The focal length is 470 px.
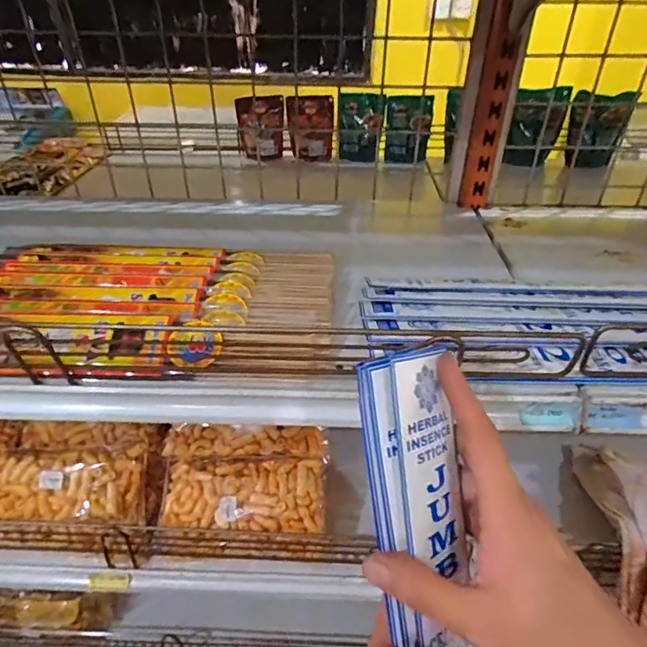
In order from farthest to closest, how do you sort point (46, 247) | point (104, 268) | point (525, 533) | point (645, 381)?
point (46, 247)
point (104, 268)
point (645, 381)
point (525, 533)

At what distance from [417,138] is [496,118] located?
39.7cm

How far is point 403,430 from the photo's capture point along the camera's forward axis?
0.229 m

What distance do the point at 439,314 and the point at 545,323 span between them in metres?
0.082

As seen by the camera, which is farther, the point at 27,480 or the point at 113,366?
the point at 27,480

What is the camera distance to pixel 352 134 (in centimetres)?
92.2

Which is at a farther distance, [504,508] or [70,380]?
[70,380]

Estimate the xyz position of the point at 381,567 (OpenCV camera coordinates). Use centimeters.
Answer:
(2.7, 11.4, 22.1)

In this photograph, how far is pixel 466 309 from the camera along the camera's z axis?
38.1cm

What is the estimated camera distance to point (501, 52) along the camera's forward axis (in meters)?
0.503

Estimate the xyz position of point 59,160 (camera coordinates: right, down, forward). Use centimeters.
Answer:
(-48.8, -30.1, 87.9)

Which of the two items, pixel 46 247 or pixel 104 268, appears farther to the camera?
pixel 46 247

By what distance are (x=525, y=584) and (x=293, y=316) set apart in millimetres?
225

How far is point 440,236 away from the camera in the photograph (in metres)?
0.547

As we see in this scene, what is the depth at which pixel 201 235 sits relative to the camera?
1.784 feet

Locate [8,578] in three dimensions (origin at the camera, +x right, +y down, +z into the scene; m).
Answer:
(-0.346, 0.280, 0.521)

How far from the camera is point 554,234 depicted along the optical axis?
54.1 centimetres

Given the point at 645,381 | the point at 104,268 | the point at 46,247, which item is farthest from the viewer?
the point at 46,247

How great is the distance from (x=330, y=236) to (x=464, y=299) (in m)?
0.189

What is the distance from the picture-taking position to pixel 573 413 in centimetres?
33.7

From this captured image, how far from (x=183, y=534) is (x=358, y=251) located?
342 mm

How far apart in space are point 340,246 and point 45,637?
2.120 feet

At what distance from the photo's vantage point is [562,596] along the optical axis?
20.0cm
